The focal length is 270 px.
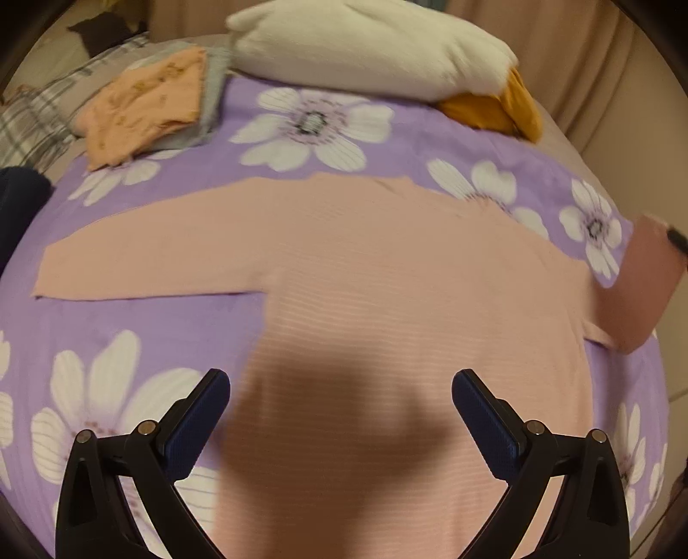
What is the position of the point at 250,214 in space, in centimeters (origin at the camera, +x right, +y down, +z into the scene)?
(-9.7, -8.4, 25.6)

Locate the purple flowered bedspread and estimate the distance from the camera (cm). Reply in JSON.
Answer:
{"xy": [142, 327], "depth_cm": 18.1}

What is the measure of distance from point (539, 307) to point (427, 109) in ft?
1.15

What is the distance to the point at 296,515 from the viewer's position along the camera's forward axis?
0.13m

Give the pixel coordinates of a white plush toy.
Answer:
(370,47)

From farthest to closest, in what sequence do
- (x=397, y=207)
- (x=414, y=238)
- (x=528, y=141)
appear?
(x=528, y=141) → (x=397, y=207) → (x=414, y=238)

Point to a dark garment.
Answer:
[22,202]

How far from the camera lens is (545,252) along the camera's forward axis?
0.975 ft

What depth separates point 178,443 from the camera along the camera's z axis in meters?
0.06

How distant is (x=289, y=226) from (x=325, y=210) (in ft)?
0.14

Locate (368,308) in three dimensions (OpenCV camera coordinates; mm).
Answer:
(20, 11, 212)

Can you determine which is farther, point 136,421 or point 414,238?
point 414,238

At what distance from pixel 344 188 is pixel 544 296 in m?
0.27

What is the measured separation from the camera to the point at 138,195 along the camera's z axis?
25.9 centimetres

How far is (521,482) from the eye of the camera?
42 mm

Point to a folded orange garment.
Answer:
[142,108]

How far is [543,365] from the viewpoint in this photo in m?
0.20

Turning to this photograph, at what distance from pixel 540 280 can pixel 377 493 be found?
0.974 feet

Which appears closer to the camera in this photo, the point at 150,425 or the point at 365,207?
the point at 150,425

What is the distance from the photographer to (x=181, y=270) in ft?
0.70

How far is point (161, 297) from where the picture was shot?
0.20 meters
